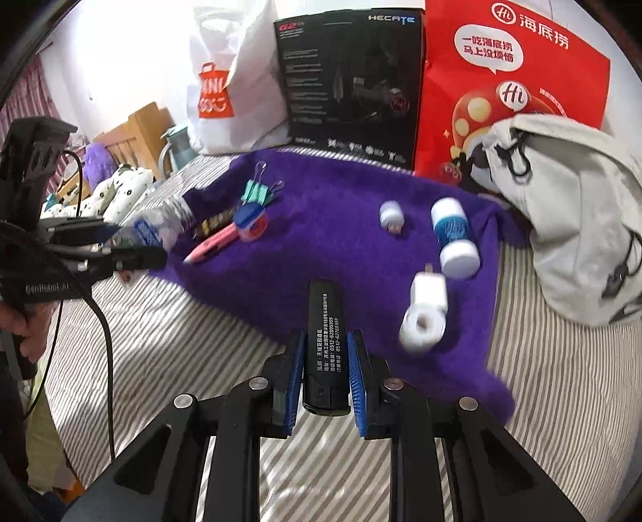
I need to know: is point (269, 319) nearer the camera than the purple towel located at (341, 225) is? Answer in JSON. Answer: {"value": true}
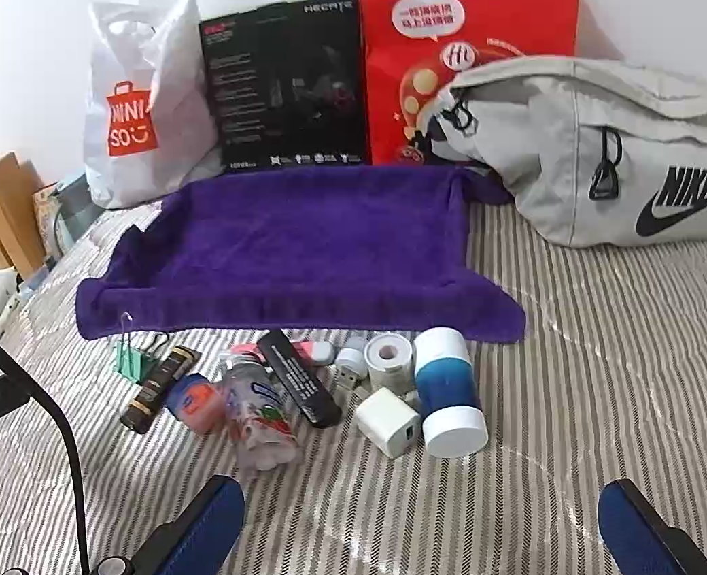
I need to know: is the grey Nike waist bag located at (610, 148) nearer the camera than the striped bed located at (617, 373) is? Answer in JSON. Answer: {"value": false}
